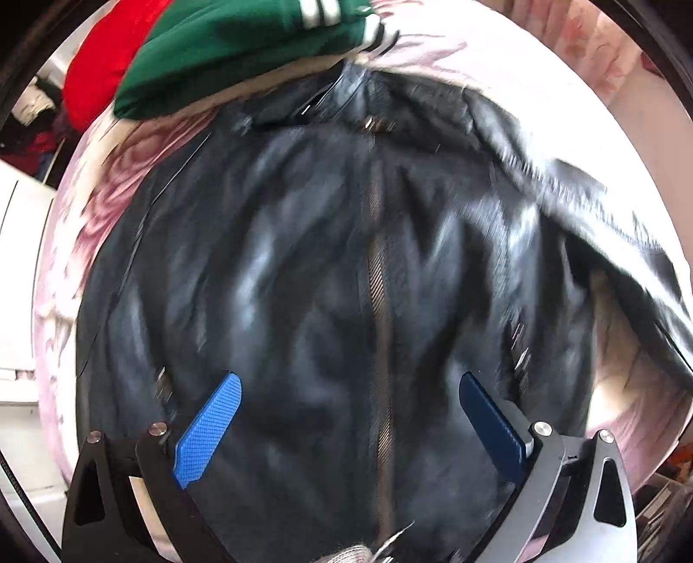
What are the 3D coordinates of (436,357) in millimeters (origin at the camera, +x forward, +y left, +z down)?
(157, -59, 45)

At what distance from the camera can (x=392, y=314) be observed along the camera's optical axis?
0.538 ft

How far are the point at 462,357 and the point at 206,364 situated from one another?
0.169 m

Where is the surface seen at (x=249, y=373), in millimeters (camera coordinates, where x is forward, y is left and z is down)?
(159, 60, 55)

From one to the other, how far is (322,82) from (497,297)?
236mm

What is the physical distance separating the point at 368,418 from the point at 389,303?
7.3 centimetres

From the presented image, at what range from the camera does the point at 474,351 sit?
0.157 m

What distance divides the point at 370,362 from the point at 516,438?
10.5cm

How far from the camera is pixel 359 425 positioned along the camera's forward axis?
14.9 centimetres

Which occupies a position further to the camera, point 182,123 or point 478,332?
point 182,123

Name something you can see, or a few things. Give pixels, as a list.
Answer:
- pink floral bedspread [130, 173]
- black leather zip-front jacket [329, 269]

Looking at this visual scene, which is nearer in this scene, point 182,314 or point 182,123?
point 182,314

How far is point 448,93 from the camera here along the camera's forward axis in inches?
7.86

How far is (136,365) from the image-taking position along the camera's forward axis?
0.162 meters

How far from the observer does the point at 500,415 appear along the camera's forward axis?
2.92 inches

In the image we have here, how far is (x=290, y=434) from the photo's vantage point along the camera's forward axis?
0.150 meters

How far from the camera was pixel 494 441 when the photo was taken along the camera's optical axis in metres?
0.073
